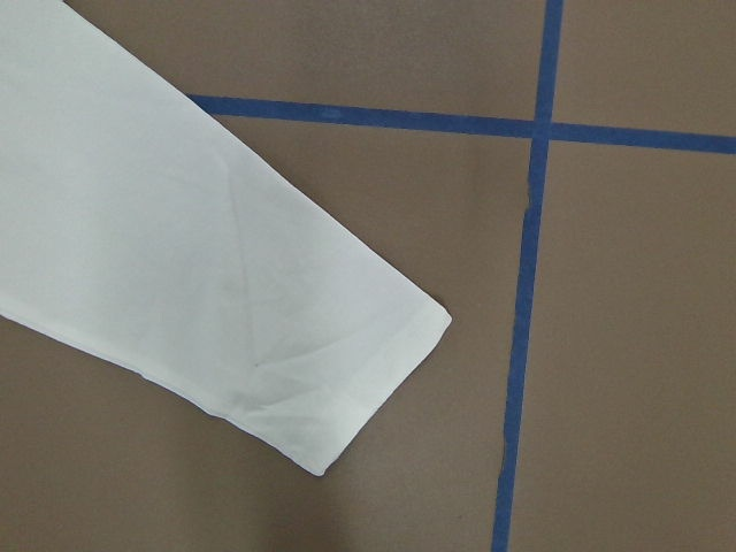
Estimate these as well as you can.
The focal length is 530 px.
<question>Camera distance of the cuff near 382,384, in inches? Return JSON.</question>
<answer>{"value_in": 12.4}</answer>
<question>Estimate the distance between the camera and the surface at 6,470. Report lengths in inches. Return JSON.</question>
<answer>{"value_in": 12.6}</answer>
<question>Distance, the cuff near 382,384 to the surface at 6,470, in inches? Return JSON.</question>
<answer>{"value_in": 9.2}</answer>
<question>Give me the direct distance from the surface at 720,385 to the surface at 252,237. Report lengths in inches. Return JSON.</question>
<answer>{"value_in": 11.6}</answer>
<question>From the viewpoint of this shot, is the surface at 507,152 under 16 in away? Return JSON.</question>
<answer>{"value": true}</answer>
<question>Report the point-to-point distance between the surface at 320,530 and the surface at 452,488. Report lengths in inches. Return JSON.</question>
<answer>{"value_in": 3.4}</answer>
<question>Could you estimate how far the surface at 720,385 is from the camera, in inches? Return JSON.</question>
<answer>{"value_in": 12.6}</answer>
